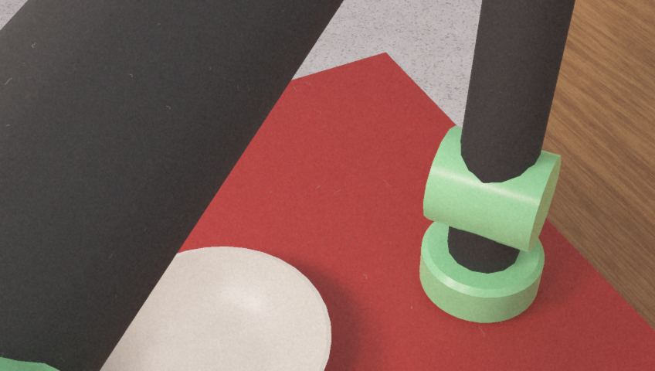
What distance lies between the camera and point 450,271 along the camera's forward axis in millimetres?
557

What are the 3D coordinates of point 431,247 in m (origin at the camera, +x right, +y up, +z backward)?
(0.073, -0.044, -0.574)

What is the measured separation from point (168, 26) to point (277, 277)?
0.434 metres

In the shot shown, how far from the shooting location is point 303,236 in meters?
0.633

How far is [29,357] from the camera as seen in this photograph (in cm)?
12.2

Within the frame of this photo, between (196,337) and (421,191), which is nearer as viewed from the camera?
(196,337)

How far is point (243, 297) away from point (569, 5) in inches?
11.43

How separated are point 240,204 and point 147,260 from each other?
1.716 feet

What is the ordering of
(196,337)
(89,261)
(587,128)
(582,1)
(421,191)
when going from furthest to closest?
1. (587,128)
2. (582,1)
3. (421,191)
4. (196,337)
5. (89,261)

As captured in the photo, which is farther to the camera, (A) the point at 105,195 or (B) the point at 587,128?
(B) the point at 587,128

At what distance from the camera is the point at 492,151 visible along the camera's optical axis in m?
0.491

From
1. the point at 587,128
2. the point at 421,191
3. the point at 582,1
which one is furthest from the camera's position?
the point at 587,128

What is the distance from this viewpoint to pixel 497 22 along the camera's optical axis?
17.63 inches

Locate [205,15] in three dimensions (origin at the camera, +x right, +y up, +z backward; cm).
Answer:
(-2.2, 3.0, -14.5)

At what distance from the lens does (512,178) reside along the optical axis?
1.644 ft

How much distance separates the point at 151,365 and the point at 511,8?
32.2 cm

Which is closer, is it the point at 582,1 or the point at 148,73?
the point at 148,73

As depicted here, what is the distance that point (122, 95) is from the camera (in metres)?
0.135

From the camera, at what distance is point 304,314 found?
0.548 m

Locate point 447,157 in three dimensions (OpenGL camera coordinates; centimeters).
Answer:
(7.6, 1.8, -51.6)

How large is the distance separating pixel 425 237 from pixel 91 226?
469 millimetres

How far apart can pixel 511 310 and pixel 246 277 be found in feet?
0.606

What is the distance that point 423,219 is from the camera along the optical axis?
644 mm
